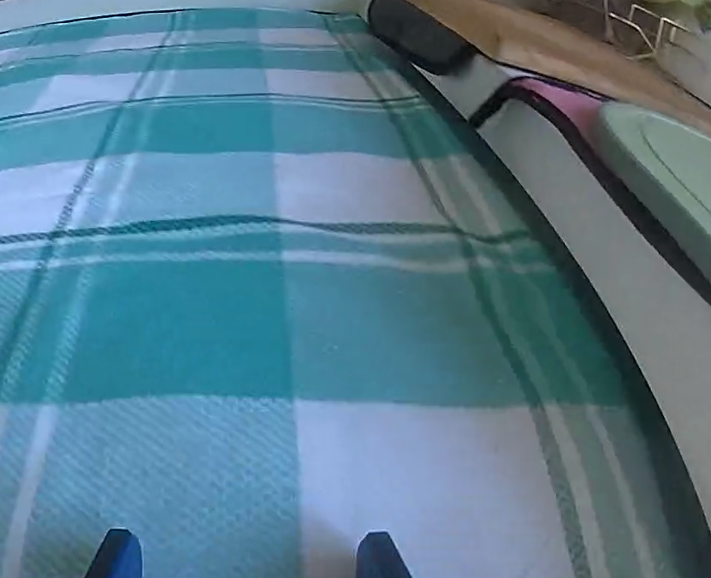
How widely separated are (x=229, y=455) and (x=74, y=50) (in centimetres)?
49.6

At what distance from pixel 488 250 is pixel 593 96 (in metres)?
0.137

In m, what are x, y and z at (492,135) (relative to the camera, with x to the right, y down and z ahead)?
(0.080, -0.089, 0.287)

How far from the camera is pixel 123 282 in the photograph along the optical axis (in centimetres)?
18.2

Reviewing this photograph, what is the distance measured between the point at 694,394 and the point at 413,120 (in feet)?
0.813

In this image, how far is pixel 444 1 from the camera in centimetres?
39.5

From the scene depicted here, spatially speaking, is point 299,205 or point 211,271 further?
point 299,205

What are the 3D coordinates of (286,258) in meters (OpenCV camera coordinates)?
(-0.027, -0.012, 0.204)

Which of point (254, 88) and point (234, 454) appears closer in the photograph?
point (234, 454)

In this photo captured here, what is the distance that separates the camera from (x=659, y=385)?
0.159 metres

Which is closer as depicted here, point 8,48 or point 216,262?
point 216,262

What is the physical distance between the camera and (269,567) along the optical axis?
0.112m

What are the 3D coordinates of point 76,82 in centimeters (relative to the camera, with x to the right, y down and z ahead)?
(-21.2, -18.0, 36.4)

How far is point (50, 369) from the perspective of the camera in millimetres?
145

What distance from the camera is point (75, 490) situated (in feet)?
0.382

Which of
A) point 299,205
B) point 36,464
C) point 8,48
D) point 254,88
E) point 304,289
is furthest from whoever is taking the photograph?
point 8,48

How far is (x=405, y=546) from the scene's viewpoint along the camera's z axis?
0.399 feet

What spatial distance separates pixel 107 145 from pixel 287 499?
0.766 feet

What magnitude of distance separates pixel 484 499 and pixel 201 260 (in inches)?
5.22

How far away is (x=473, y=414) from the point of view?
0.518 feet

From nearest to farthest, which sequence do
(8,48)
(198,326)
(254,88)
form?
(198,326) < (254,88) < (8,48)

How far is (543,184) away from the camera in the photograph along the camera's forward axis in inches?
9.42

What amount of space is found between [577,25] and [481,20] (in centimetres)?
39.2
